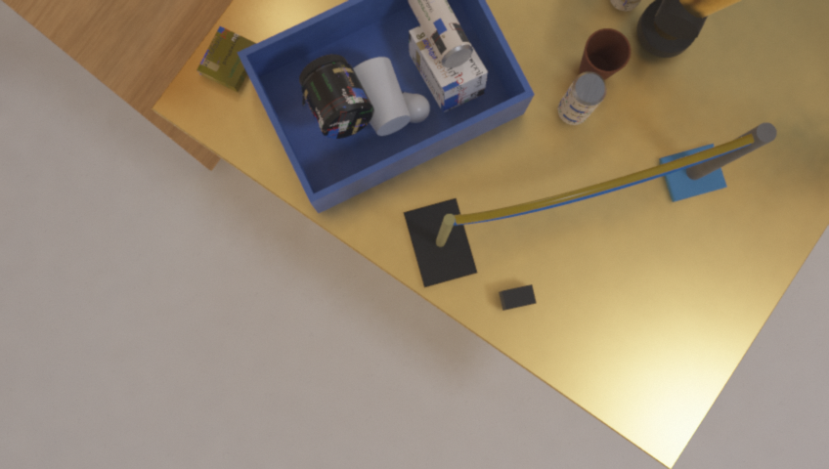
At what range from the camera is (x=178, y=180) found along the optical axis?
223.9 centimetres

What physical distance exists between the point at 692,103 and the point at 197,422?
1.421m

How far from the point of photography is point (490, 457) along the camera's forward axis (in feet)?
7.117

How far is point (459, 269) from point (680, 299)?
365 millimetres

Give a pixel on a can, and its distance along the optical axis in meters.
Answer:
(582,98), 1.310 meters

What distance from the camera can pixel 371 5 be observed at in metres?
1.375

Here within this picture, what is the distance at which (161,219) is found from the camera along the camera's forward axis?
2227 mm

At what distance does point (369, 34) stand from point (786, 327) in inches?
55.18

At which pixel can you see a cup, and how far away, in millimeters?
(383, 95), 1333 millimeters

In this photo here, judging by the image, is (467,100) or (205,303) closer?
(467,100)

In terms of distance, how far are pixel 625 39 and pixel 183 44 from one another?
810mm

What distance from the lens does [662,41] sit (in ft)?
4.672

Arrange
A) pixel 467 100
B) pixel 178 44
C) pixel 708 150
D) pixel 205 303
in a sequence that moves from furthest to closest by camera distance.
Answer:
pixel 205 303, pixel 178 44, pixel 467 100, pixel 708 150

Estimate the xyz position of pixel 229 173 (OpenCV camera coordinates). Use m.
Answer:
(-0.480, -0.158, 2.242)

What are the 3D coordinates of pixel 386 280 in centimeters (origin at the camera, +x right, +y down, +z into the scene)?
(-7.1, 11.9, 221.6)

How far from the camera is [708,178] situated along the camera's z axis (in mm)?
1420

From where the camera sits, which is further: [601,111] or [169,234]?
[169,234]

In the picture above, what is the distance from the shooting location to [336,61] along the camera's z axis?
1.297 meters

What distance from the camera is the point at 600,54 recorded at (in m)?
1.444
